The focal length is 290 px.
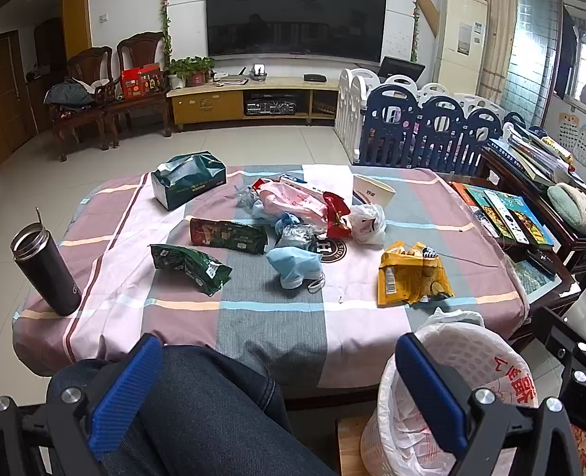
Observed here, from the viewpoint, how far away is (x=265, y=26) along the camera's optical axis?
2.130 m

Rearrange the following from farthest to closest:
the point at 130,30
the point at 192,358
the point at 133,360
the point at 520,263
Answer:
the point at 130,30, the point at 520,263, the point at 192,358, the point at 133,360

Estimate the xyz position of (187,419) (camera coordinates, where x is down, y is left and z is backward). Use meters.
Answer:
(0.162, 0.094, -0.207)

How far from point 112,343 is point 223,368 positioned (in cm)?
17.3

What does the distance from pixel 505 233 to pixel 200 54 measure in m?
2.808

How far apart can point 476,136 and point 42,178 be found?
3.626m

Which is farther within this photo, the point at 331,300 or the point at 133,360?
the point at 331,300

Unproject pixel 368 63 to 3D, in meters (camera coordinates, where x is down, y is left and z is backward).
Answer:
(-1.773, -0.786, -2.452)

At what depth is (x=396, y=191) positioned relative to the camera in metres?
0.701

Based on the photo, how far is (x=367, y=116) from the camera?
1.622 meters

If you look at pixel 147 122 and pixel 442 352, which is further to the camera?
pixel 147 122

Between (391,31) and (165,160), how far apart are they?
8.170 ft

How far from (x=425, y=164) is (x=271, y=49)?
1751 mm

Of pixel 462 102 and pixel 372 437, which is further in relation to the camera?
pixel 462 102

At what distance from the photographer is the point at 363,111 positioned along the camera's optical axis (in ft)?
5.307

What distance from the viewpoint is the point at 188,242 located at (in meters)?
0.515

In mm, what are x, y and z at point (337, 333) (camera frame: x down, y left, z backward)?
(134, -64, -383)

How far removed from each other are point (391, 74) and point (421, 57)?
0.530 m

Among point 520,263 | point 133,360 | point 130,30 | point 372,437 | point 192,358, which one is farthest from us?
point 130,30

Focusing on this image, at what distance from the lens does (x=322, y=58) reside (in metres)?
2.396

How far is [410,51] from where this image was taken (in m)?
2.377

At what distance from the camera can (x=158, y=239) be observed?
51.1 centimetres

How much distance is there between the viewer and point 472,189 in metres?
0.697
